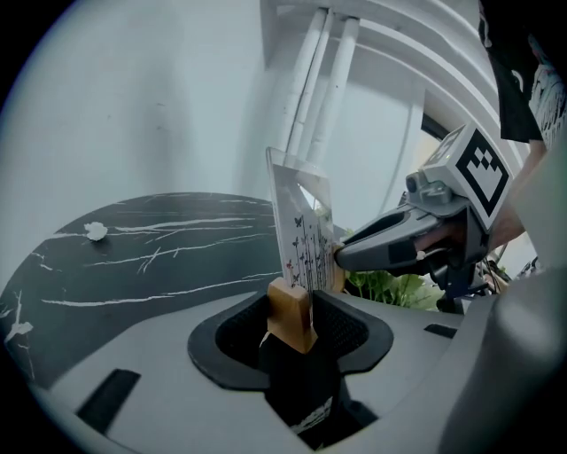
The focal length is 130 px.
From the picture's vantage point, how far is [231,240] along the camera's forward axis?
22.7 cm

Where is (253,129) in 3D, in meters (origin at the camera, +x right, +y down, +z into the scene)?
(-0.203, -0.622, 0.727)

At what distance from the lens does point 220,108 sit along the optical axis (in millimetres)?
449

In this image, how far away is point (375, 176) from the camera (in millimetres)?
747

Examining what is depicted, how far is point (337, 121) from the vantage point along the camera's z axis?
66.9 centimetres

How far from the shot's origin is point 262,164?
0.801 meters

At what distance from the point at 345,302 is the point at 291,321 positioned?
0.043m

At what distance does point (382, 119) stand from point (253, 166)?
2.944 ft

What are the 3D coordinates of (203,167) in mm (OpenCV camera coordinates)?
(-366, -265, 510)

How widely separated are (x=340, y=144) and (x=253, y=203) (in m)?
0.678

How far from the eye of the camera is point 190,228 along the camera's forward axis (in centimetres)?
22.4

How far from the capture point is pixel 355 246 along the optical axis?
0.369ft

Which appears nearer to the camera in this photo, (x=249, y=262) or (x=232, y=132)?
(x=249, y=262)

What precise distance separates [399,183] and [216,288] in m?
1.080

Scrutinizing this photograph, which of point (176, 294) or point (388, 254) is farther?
point (176, 294)

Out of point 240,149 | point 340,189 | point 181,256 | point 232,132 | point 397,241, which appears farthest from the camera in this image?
point 340,189

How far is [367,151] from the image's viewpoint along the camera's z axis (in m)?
0.703

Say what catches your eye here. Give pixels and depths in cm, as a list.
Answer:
- panel [302,230]: 10.1 cm
